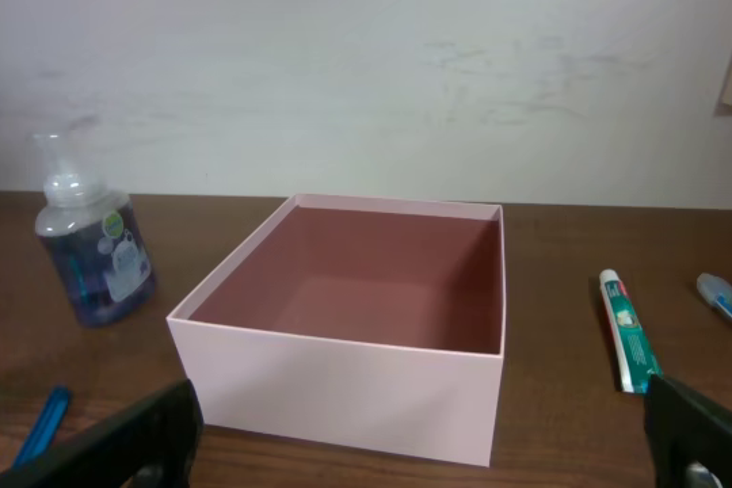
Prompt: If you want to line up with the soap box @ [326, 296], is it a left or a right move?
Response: left

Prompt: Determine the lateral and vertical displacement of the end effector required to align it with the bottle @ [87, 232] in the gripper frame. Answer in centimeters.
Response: 26.7 to the left / 7.0 down

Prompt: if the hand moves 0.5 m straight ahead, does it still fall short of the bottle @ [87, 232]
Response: no

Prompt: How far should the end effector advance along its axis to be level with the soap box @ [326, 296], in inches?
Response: 11.6

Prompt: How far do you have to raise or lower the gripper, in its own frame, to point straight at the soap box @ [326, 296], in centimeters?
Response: 15.3 down

